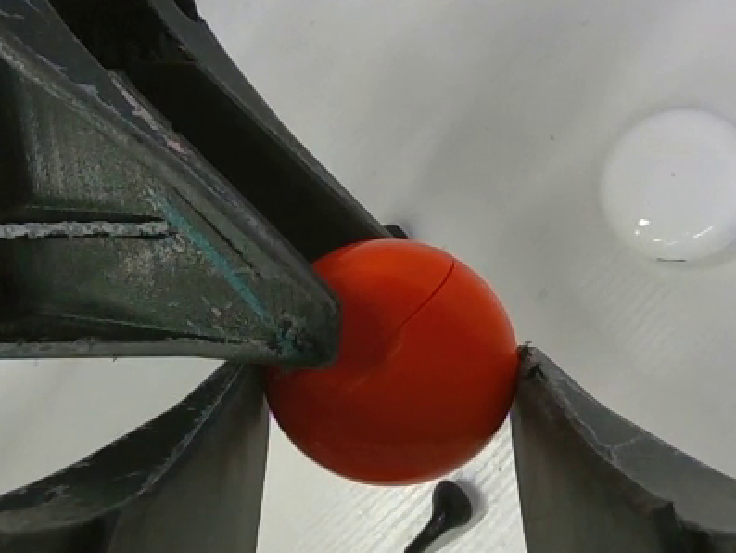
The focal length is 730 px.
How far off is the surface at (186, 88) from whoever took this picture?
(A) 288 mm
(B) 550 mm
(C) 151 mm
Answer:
C
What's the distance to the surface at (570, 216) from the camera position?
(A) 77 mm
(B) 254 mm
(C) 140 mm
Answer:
B
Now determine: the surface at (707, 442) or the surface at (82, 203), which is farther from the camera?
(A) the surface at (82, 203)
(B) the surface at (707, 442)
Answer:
B
